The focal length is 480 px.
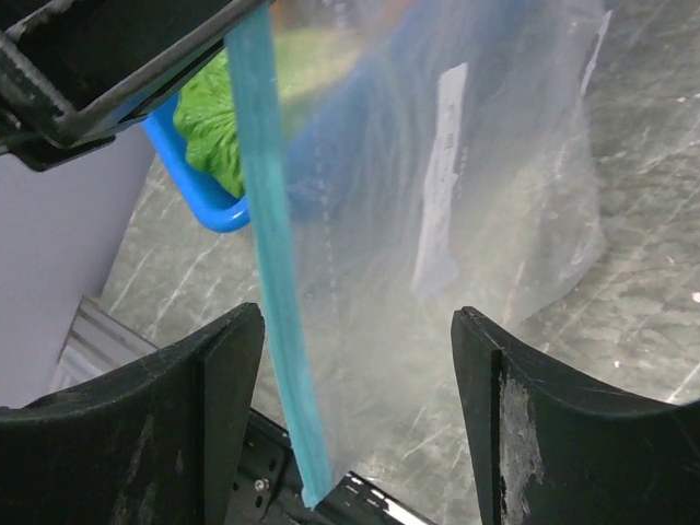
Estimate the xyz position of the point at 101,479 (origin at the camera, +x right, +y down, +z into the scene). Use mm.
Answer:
(-34, 29, 65)

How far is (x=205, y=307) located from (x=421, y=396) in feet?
0.893

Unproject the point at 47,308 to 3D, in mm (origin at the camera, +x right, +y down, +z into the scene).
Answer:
(-387, 60, 625)

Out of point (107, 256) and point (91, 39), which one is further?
point (107, 256)

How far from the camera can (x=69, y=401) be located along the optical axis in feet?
0.254

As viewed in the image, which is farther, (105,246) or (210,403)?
(105,246)

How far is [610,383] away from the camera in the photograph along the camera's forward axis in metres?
0.318

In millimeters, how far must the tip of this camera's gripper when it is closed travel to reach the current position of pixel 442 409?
257

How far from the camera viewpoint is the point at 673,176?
0.323m

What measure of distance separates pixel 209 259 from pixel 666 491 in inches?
21.18

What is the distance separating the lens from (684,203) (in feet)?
1.039

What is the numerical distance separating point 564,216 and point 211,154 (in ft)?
0.920

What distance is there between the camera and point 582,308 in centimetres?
33.7

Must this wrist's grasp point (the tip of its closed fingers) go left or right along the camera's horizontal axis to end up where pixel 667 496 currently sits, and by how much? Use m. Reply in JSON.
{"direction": "right", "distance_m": 0.030}

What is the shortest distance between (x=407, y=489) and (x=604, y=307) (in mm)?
207

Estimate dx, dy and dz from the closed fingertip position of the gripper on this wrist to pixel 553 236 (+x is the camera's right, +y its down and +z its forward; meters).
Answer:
(0.155, -0.038, 0.208)

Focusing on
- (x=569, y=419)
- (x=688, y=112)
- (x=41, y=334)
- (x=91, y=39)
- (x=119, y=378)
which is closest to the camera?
(x=569, y=419)

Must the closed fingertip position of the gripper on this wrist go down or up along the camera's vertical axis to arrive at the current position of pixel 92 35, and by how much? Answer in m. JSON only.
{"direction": "up", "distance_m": 0.074}

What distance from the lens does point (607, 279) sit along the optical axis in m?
0.332

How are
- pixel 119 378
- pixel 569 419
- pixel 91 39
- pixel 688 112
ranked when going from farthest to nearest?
pixel 688 112
pixel 91 39
pixel 119 378
pixel 569 419

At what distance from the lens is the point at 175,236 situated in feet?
1.923

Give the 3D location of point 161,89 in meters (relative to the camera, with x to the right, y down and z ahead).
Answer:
(-0.055, -0.051, 0.141)

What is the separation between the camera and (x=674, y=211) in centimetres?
31.9

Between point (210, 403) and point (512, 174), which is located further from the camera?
point (512, 174)

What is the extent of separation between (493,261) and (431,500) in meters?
0.193

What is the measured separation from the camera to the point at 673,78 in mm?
336

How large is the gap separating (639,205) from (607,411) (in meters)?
0.325
